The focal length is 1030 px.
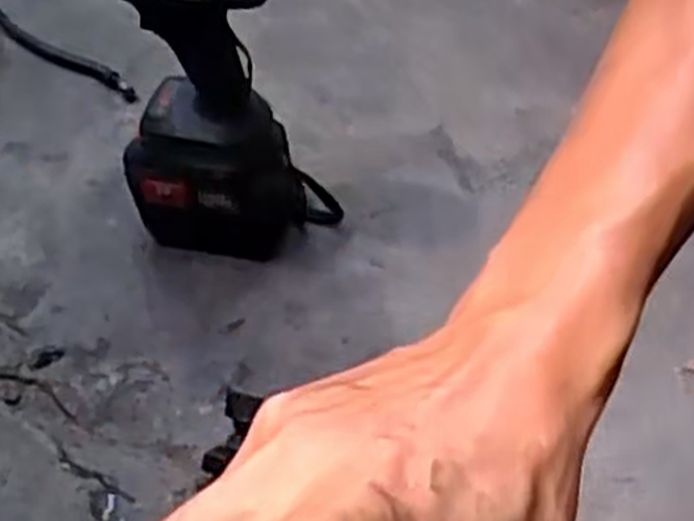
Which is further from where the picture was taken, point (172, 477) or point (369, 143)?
point (369, 143)

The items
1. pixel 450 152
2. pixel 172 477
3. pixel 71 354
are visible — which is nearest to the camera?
pixel 172 477

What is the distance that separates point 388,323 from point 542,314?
1.361 feet

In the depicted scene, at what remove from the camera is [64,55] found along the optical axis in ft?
3.147

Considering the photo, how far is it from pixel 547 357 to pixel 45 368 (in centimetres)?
53.2

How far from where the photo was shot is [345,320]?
2.403 ft

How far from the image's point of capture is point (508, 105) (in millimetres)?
862

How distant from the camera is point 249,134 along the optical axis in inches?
28.62

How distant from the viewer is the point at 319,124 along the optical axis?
879 mm

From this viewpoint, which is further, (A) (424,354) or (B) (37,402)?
(B) (37,402)

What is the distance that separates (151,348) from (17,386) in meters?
0.100

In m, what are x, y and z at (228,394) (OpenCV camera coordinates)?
(-0.080, 0.090, 0.692)

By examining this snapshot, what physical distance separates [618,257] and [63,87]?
733 mm

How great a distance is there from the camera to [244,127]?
2.372ft

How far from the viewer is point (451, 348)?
313 mm

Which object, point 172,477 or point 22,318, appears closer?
point 172,477

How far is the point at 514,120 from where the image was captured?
853 millimetres

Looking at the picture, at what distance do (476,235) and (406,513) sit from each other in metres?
0.516

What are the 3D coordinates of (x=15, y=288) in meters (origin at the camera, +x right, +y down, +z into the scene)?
(-0.261, 0.022, 0.802)

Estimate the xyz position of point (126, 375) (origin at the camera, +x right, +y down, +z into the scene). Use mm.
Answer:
(-161, 84, 748)

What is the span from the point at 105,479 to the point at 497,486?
1.556 feet

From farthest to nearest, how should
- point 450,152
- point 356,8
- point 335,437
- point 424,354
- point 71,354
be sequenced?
1. point 356,8
2. point 450,152
3. point 71,354
4. point 424,354
5. point 335,437

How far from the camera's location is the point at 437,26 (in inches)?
38.28
